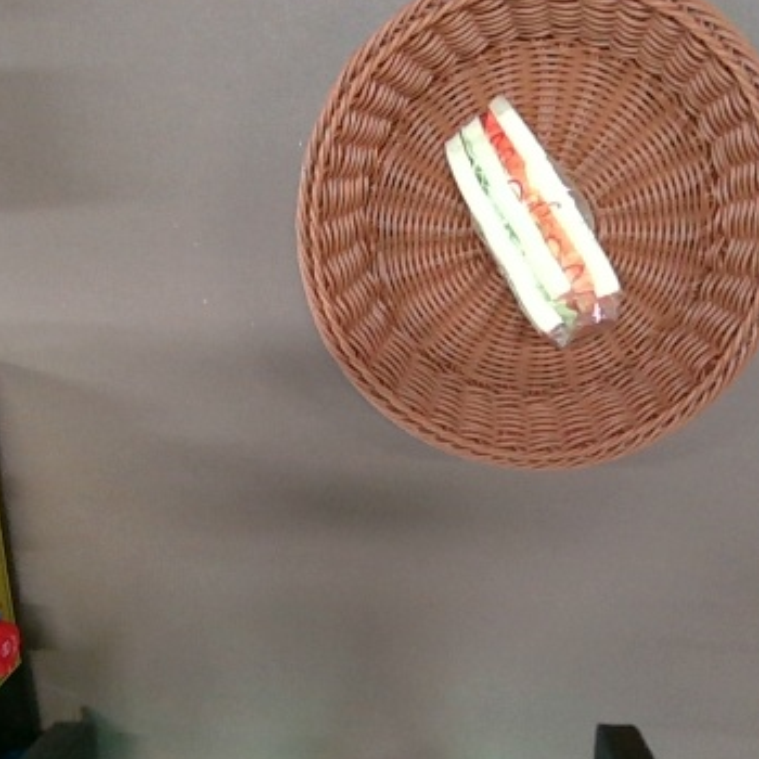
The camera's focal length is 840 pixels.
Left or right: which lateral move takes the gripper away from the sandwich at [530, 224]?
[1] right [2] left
2
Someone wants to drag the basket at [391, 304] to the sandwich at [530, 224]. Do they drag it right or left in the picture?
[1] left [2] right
2
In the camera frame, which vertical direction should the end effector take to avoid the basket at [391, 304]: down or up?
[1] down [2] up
1
